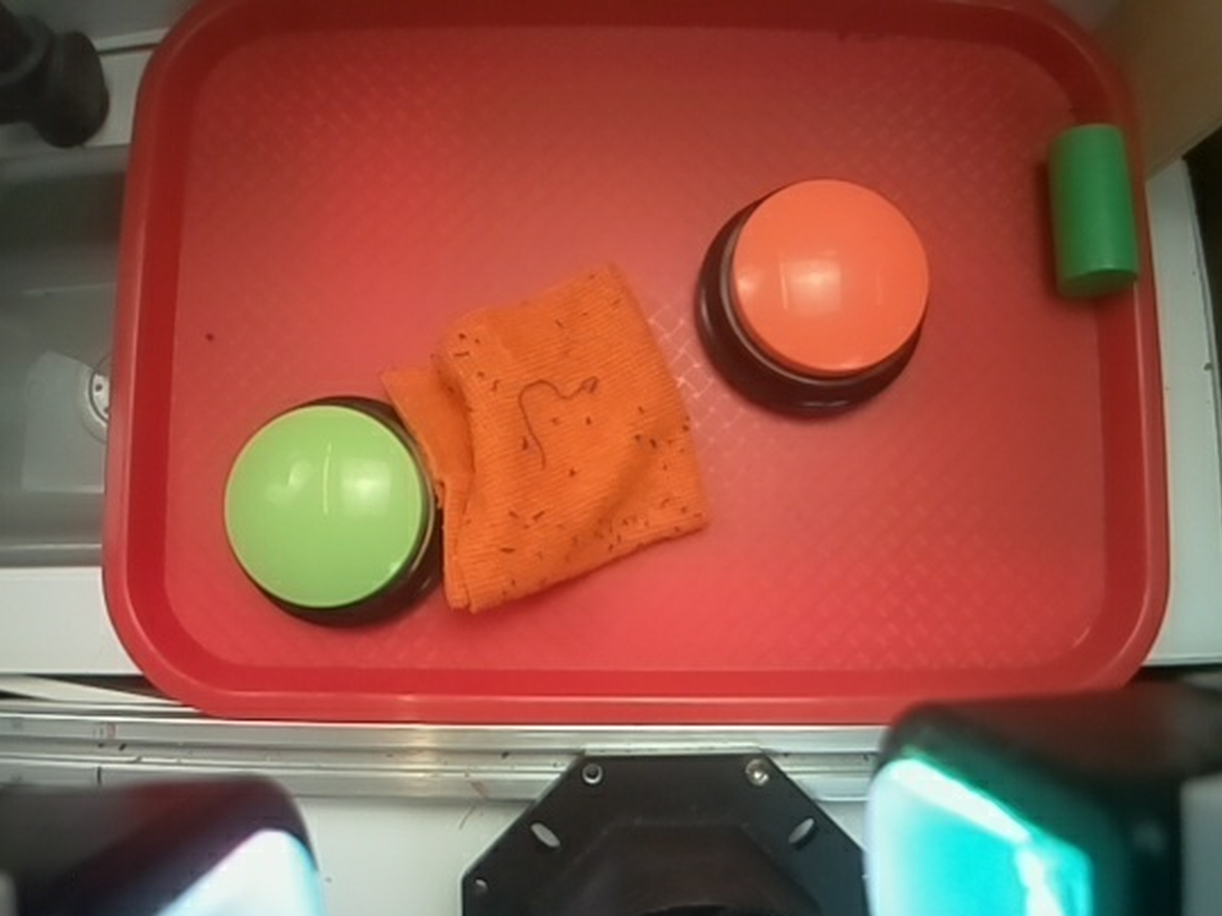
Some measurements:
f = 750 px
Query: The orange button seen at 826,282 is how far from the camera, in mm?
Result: 260 millimeters
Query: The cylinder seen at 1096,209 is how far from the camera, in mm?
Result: 275 millimeters
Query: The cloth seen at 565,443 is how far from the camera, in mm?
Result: 261 millimeters
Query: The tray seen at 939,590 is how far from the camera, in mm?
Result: 292 millimeters
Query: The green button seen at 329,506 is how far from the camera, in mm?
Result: 252 millimeters
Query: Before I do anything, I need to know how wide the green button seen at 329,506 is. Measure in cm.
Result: 7.0 centimeters
